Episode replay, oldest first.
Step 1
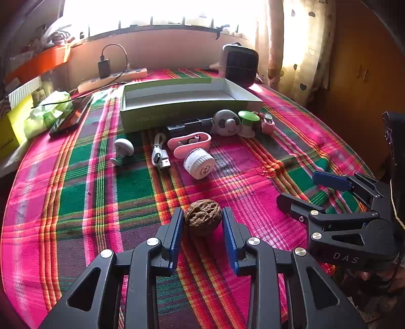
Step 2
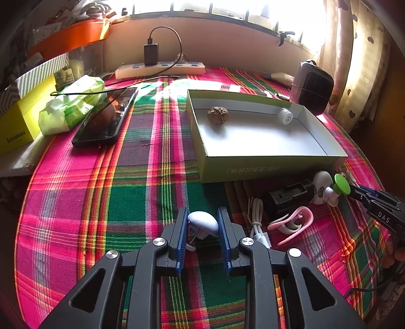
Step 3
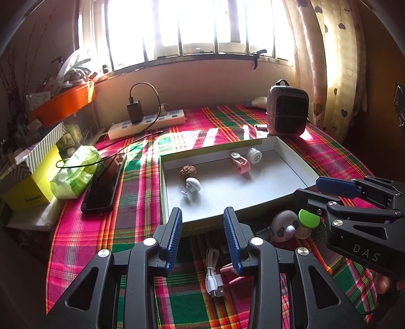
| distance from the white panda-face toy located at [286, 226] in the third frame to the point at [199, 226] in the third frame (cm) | 11 |
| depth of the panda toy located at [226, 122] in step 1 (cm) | 21 |
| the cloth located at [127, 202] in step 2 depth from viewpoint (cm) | 13 |
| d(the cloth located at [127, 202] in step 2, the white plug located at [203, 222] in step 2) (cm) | 7 |
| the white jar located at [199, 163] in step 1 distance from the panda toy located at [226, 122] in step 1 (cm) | 10 |
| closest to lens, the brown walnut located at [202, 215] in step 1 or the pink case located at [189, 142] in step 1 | brown walnut |
